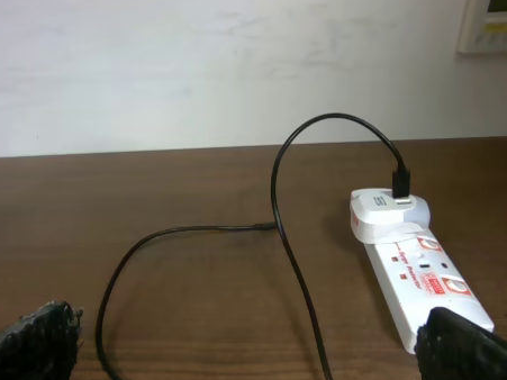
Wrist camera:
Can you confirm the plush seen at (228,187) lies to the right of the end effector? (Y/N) Not in the image.
How far is the scale seen at (317,135) laterally from where the fingertips are, in inches? Not in view.
Check whether the camera can see a white plug. (Y/N) Y.
